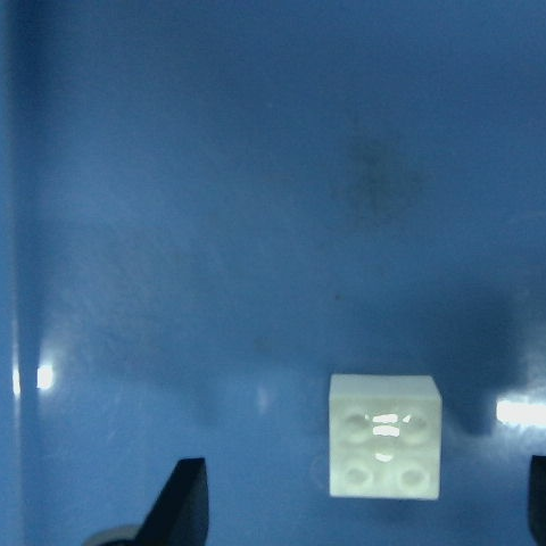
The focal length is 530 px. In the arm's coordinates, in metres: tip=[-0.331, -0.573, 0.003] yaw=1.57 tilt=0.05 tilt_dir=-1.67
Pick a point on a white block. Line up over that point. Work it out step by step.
White block: at (383, 415)
Going straight down, the gripper lands at: (370, 464)
Offset right in the picture ≈ 0.004 m
Offset up in the picture ≈ 0.017 m
Picture right, in the arm's axes = (cos(yaw), sin(yaw)) = (cos(1.57), sin(1.57)) = (0.001, 1.000)
Picture up, in the arm's axes = (-sin(yaw), cos(yaw)) = (-1.000, 0.001)
Move = offset right × picture right + offset up × picture up = 0.004 × (0.001, 1.000) + 0.017 × (-1.000, 0.001) = (-0.017, 0.004) m
New position = tip + move = (-0.331, -0.573) + (-0.017, 0.004) = (-0.348, -0.569) m
Length of the move = √((-0.017)² + 0.004²) = 0.017 m
Lined up to begin with (within 0.02 m)? 0.017 < 0.02, so yes
